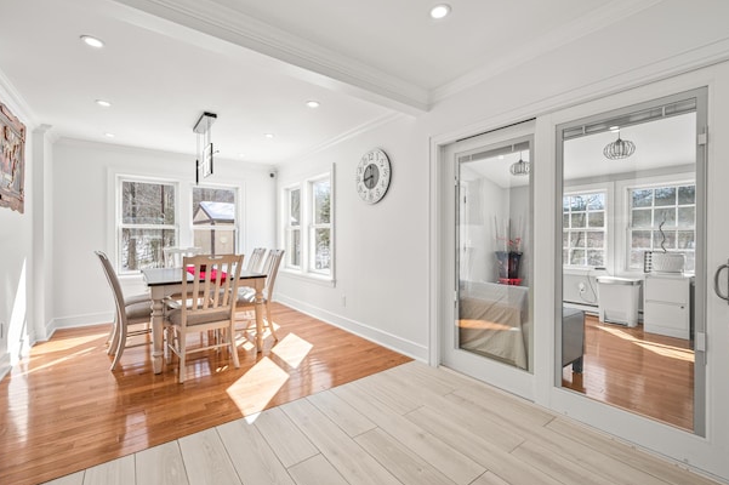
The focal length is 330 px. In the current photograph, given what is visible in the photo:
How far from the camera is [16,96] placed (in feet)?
10.0

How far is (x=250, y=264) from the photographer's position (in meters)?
4.70

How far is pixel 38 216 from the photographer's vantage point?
375 centimetres

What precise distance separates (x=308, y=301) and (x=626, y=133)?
4.31 m

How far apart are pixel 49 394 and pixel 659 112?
4.58 metres

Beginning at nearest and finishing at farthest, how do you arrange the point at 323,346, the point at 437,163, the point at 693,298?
the point at 693,298 < the point at 437,163 < the point at 323,346

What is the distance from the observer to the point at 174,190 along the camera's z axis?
523 cm

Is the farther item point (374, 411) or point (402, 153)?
point (402, 153)

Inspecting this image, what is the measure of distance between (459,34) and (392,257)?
2.12 m

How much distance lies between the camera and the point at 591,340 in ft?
7.36

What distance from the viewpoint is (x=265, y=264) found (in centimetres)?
426

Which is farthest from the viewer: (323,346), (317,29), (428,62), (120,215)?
(120,215)

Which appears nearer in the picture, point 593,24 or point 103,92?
point 593,24

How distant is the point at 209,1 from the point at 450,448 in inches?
116

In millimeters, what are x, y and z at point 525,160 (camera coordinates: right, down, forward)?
(1239, -629, 2560)

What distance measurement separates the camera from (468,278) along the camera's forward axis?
2973 mm

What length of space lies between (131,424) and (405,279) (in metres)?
2.51

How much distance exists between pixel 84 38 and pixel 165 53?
18.8 inches

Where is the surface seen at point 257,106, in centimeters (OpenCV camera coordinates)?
(-110, -140, 336)

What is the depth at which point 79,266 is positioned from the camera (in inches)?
175

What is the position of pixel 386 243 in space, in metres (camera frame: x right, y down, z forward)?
(0.24, 0.01, 3.70)

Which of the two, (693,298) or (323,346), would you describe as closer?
(693,298)

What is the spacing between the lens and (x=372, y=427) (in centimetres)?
211
